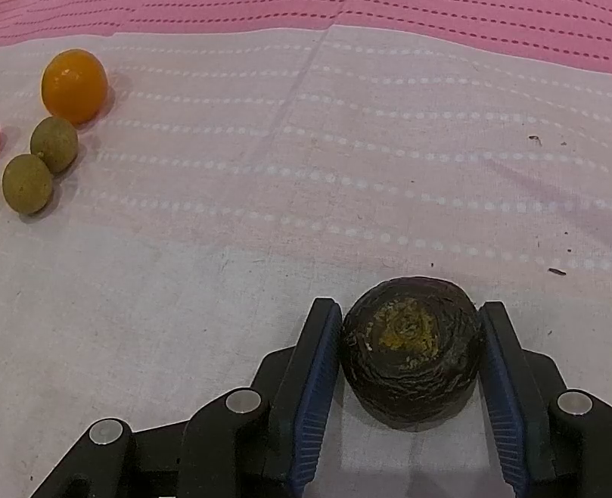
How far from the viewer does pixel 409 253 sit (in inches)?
5.56

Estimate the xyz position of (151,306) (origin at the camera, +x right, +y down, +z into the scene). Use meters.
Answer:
(-0.050, 0.019, 0.145)

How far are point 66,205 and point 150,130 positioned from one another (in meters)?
0.050

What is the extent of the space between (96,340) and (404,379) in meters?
0.099

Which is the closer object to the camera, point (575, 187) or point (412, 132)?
point (575, 187)

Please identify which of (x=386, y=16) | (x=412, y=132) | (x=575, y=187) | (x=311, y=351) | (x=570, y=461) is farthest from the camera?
(x=386, y=16)

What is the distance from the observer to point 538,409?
72 mm

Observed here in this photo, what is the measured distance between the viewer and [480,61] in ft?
0.620

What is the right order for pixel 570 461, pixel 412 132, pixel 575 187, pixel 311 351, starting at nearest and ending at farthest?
pixel 570 461
pixel 311 351
pixel 575 187
pixel 412 132

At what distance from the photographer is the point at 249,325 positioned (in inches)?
5.37

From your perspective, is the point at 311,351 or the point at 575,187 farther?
the point at 575,187

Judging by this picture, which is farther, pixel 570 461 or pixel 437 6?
pixel 437 6

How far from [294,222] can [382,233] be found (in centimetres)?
2.9

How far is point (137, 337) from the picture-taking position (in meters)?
0.140

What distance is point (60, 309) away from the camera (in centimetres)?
15.0

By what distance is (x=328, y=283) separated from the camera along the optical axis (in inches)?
5.52

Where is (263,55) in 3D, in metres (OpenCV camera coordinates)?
(-0.023, -0.092, 0.212)

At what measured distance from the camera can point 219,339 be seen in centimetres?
13.5

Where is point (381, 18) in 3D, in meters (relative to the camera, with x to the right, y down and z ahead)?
(0.036, -0.119, 0.218)

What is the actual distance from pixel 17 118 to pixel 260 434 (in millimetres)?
237

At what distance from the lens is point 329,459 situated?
0.367 ft

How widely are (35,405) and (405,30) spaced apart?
226mm

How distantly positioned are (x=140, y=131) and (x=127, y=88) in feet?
0.130
